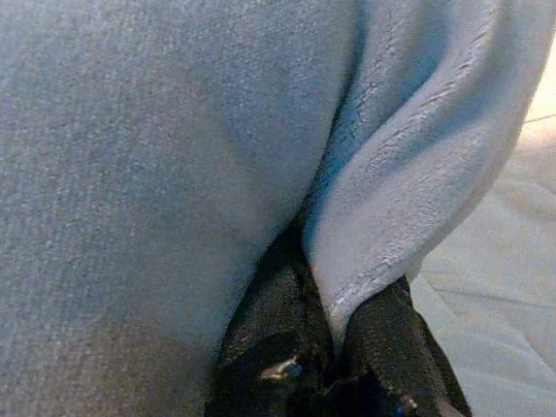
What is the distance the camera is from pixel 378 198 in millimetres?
72

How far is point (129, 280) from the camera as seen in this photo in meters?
0.058

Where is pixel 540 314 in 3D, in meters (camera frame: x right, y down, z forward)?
(0.140, 0.056, 0.219)

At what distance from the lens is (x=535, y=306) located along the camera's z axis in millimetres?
223

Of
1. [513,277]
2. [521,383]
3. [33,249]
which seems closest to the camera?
[33,249]

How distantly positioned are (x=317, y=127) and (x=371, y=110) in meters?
0.011

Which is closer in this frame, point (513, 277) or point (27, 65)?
point (27, 65)

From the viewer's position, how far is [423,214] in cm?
6.8

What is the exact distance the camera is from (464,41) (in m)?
0.070

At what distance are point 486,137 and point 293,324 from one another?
4.4 cm

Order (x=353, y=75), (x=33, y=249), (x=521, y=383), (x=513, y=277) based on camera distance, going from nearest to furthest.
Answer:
(x=33, y=249) → (x=353, y=75) → (x=521, y=383) → (x=513, y=277)

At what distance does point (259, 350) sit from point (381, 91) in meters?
0.048

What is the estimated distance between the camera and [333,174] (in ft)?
0.259

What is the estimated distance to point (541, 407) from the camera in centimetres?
19.0

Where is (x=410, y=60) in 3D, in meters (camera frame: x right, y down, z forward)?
(0.023, -0.026, 0.073)

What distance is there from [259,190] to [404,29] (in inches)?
1.45

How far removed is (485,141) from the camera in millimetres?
69

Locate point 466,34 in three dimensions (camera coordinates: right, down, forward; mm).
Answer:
(32, -29, 70)

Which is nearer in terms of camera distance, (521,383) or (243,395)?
(243,395)

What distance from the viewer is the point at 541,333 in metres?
0.212

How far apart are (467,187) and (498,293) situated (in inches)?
7.98

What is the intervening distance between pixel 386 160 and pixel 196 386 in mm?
49

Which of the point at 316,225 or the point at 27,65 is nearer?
the point at 27,65
